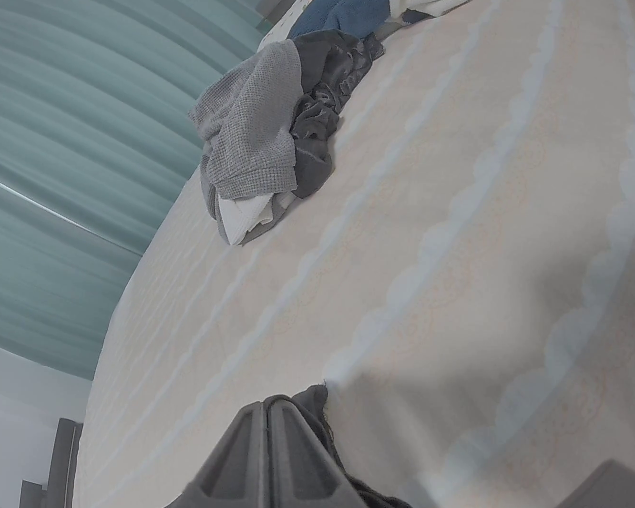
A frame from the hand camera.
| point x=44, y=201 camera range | 0.89 m. |
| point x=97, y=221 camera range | 1.13 m. |
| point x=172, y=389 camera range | 0.24 m. |
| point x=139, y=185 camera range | 1.18 m. |
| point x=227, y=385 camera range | 0.18 m. |
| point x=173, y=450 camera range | 0.18 m. |
